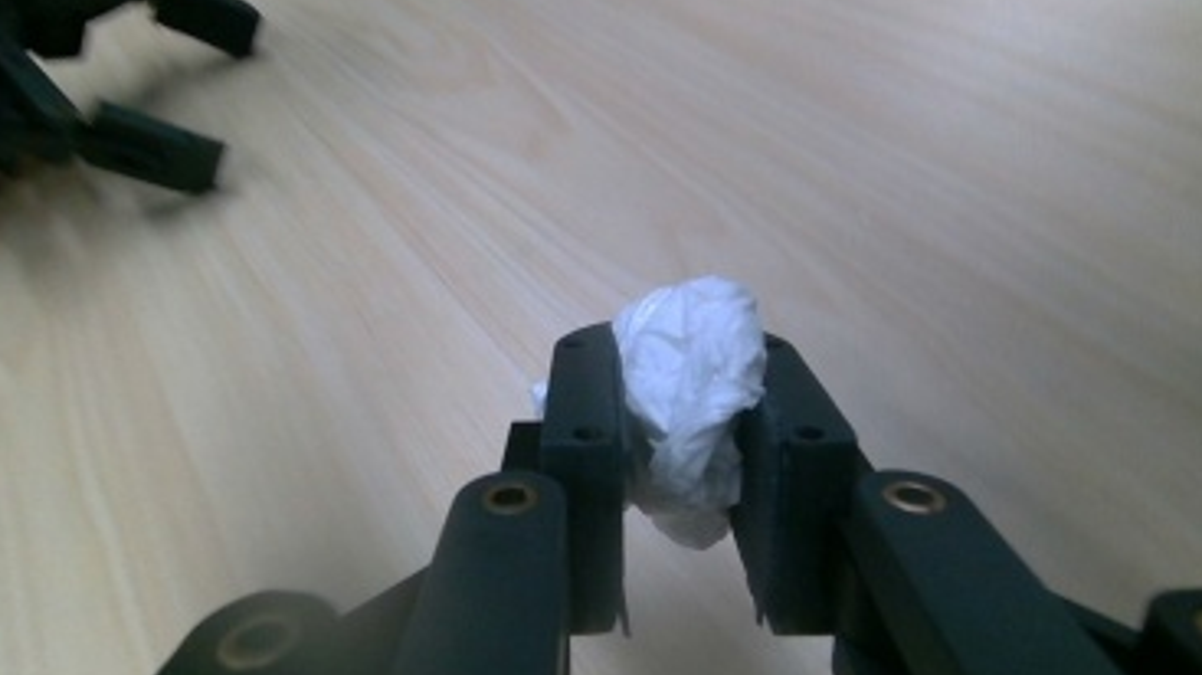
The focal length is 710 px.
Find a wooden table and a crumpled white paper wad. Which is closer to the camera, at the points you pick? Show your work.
Wooden table: at (925, 145), depth: about 21.1 cm
Crumpled white paper wad: at (689, 391), depth: about 9.1 cm
Compare the depths: 9.1 < 21.1
Closer: crumpled white paper wad
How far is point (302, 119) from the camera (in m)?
0.29
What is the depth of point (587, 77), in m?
0.27
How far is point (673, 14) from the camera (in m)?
0.28
